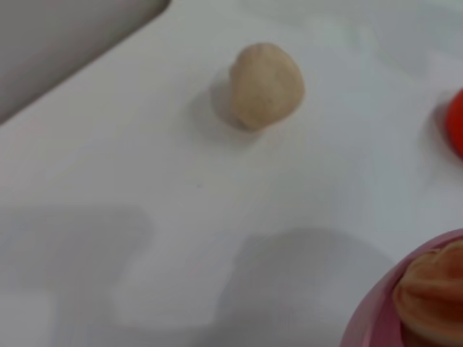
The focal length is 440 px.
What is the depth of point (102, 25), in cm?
37.5
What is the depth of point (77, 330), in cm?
26.5
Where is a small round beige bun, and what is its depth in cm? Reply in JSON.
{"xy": [266, 85], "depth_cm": 31.2}
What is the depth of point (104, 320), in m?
0.27
